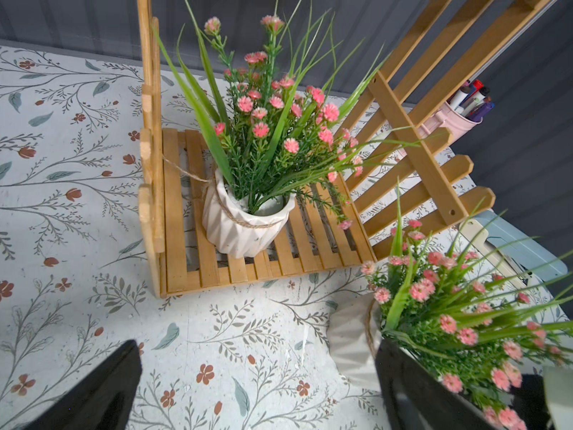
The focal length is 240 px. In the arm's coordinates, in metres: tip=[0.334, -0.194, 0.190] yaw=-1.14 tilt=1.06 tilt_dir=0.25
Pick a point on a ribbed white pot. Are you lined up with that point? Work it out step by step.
Ribbed white pot: pixel (354, 344)
Going straight down, the gripper lands at: (201, 367)
Offset right in the image: about 0.145 m
Offset up in the image: about 0.018 m
Image right, in the arm's axes = (cos(yaw), sin(yaw)) = (cos(-1.14), sin(-1.14)) = (0.418, -0.909)
Image up, in the arm's axes = (-sin(yaw), cos(yaw)) = (0.909, 0.418)
Move = offset right * image right + offset up * image up = 0.145 * (0.418, -0.909) + 0.018 * (0.909, 0.418) = (0.077, -0.124) m
Goal = tip + move = (0.334, -0.194) + (0.077, -0.124) = (0.411, -0.318) m
Distance to move = sqrt(0.077^2 + (-0.124)^2) = 0.146 m
Lined up (within 0.02 m)? 0.146 >= 0.02, so no
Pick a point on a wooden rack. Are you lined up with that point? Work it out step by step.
Wooden rack: pixel (341, 248)
Going straight down, the gripper lands at: (201, 367)
Offset right in the image: about 0.172 m
Offset up in the image: about 0.132 m
Image right, in the arm's axes = (cos(yaw), sin(yaw)) = (cos(-1.14), sin(-1.14)) = (0.418, -0.909)
Image up, in the arm's axes = (-sin(yaw), cos(yaw)) = (0.909, 0.418)
Move = offset right * image right + offset up * image up = 0.172 * (0.418, -0.909) + 0.132 * (0.909, 0.418) = (0.192, -0.101) m
Goal = tip + move = (0.334, -0.194) + (0.192, -0.101) = (0.526, -0.295) m
Distance to move = sqrt(0.192^2 + (-0.101)^2) = 0.217 m
Lined up (within 0.02 m)? 0.217 >= 0.02, so no
